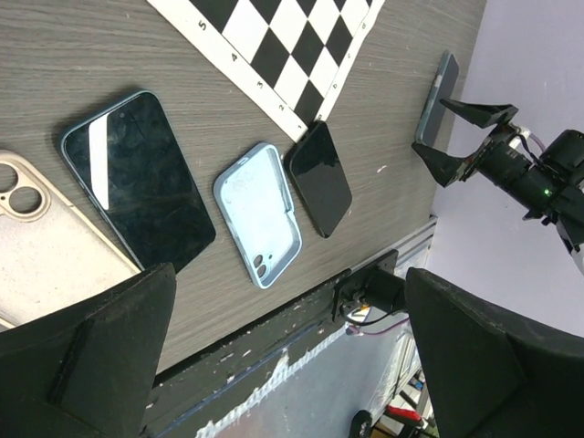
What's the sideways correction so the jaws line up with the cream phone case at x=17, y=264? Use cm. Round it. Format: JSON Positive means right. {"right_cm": -16}
